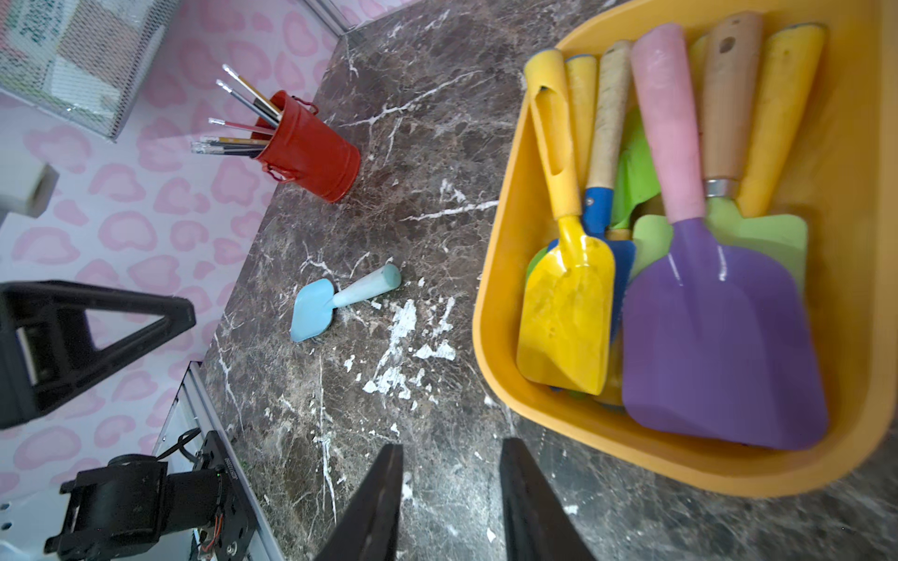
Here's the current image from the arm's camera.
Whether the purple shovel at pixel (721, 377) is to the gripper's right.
yes
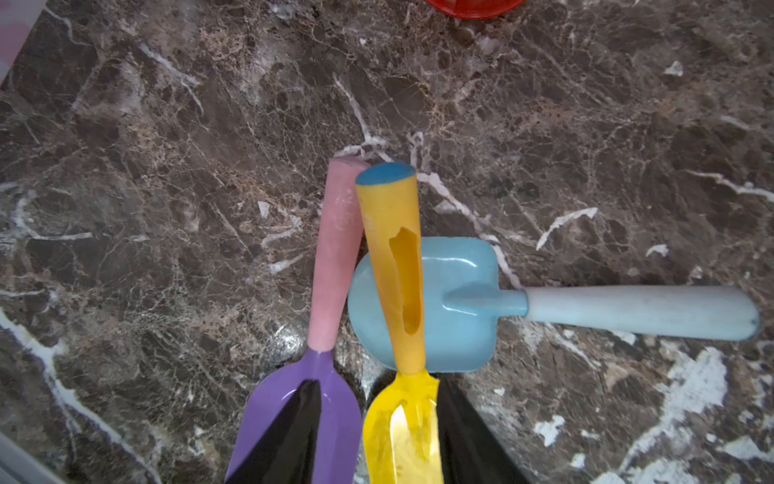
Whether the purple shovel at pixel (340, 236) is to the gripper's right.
no
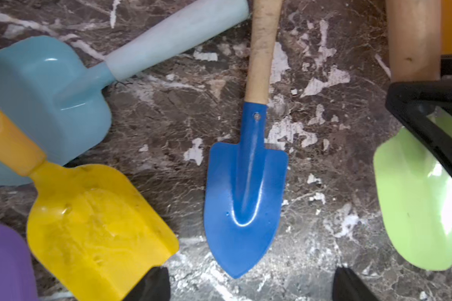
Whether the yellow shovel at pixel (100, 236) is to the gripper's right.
no
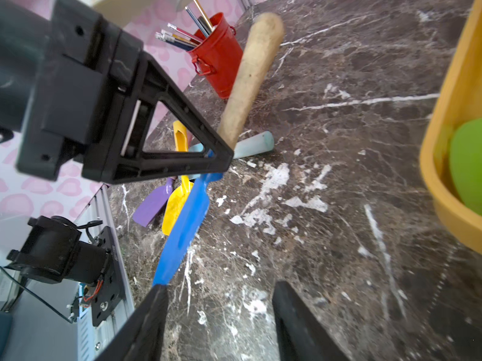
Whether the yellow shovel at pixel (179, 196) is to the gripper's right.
no
